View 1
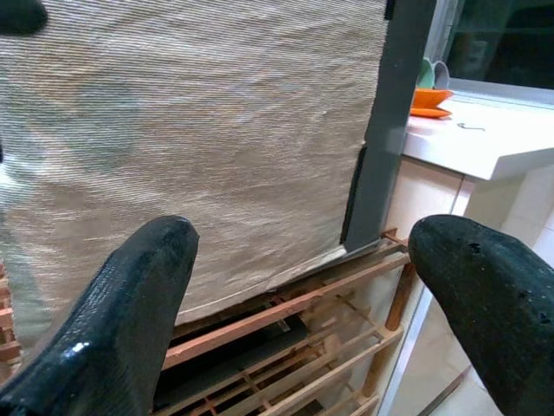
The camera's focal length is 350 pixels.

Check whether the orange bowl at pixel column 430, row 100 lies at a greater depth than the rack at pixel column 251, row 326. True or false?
True
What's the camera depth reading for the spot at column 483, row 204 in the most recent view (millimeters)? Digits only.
541
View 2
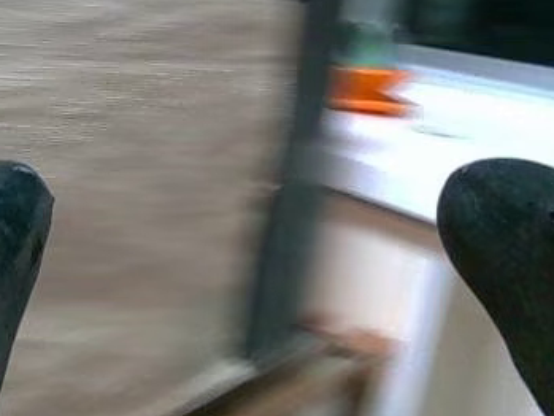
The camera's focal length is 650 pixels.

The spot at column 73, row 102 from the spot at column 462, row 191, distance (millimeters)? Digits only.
226
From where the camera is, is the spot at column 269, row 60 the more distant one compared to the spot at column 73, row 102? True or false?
True
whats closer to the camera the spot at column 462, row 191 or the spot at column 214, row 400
spot at column 462, row 191
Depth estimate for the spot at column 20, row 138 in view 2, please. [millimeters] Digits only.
268
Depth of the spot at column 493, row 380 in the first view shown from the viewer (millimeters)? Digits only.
72
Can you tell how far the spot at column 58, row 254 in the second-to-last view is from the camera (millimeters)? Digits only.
227
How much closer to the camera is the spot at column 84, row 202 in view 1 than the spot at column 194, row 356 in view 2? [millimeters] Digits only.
192
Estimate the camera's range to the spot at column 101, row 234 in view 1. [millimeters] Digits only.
236
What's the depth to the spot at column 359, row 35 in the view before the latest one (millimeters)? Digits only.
312
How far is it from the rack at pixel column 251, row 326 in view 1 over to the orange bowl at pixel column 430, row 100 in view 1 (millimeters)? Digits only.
676
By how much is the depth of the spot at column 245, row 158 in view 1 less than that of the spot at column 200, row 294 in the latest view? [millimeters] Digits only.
121
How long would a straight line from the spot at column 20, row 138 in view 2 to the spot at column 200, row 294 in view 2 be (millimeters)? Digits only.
171
